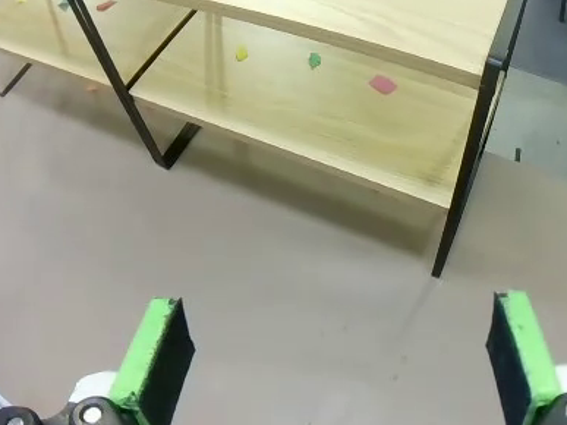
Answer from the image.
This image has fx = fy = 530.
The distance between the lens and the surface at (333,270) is 25.0 inches.
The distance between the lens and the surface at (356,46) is 14.3 inches.
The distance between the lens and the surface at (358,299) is 24.1 inches.
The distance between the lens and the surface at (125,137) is 30.7 inches.
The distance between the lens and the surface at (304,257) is 25.5 inches.
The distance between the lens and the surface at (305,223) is 26.4 inches.
